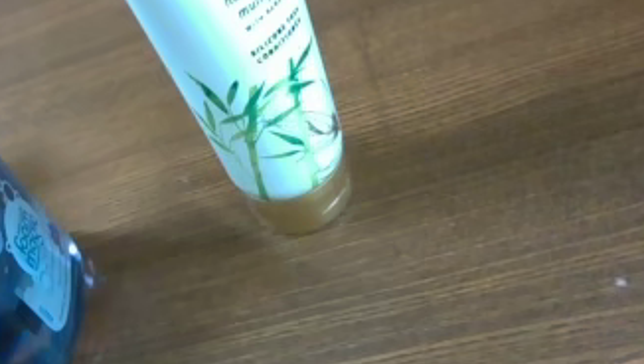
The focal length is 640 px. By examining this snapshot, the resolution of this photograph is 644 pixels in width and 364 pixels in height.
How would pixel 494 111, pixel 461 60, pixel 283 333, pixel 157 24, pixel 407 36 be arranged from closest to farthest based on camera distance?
pixel 157 24 < pixel 283 333 < pixel 494 111 < pixel 461 60 < pixel 407 36

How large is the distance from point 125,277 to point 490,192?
0.534ft

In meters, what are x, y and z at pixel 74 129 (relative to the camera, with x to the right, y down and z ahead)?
(-0.142, -0.030, 0.360)

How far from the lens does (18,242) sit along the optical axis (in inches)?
9.17

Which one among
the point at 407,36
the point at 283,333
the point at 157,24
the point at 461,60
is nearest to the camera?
the point at 157,24

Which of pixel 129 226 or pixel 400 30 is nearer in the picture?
pixel 129 226

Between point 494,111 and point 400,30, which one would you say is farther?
point 400,30

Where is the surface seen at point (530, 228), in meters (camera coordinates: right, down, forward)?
(0.081, 0.018, 0.254)

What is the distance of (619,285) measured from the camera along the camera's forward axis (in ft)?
0.759

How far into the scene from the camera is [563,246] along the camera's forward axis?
0.805 ft

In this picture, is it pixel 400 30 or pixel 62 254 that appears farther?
pixel 400 30

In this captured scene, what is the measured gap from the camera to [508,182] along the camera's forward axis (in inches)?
10.59

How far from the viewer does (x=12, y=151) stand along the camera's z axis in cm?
36.1

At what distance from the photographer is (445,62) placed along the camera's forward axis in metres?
0.322

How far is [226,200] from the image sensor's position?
0.299 m

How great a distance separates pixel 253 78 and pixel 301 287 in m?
0.095

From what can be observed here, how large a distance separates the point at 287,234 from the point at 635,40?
0.605 feet

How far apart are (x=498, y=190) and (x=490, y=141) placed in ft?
0.090

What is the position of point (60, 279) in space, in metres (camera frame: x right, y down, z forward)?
(-0.107, 0.040, 0.257)

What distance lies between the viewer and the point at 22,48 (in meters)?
0.431

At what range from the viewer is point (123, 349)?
261 millimetres

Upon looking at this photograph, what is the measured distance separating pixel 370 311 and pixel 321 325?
0.020 metres

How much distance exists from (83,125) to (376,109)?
0.169 meters
